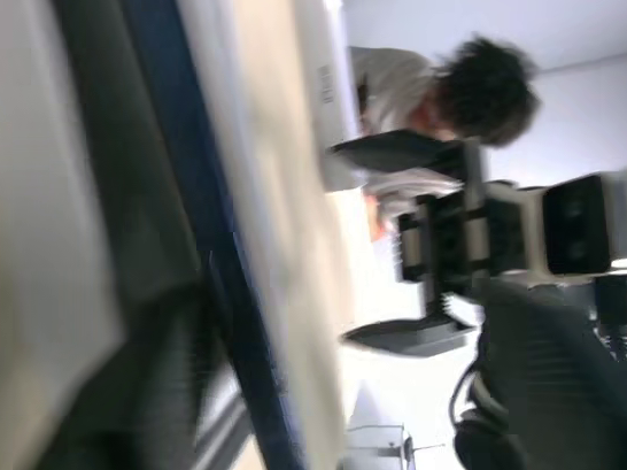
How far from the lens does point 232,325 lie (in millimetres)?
87

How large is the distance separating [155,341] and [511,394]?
6.6 cm

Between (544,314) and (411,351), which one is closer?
(544,314)

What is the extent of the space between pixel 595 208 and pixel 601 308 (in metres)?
0.047

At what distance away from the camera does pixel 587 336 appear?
0.070 metres

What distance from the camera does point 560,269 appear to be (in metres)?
0.190

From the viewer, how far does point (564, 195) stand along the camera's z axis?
18.9cm

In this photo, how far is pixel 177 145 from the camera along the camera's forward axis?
8.5cm

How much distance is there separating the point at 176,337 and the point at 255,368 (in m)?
0.025

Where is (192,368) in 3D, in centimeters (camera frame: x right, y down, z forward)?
(-2.1, 2.3, 7.7)

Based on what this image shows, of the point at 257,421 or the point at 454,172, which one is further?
the point at 454,172

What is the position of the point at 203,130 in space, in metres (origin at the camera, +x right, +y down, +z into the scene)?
(-0.021, -0.020, 0.086)

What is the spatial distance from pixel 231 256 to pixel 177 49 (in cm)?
3.9

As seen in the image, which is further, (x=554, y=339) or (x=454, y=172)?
(x=454, y=172)

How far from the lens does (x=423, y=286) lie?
22.6cm

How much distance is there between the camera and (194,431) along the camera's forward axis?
78mm

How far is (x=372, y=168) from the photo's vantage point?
248 mm

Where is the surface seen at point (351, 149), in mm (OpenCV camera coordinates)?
(20, -45, 244)

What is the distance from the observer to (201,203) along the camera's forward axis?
8.7cm

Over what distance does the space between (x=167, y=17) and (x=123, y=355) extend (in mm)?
60
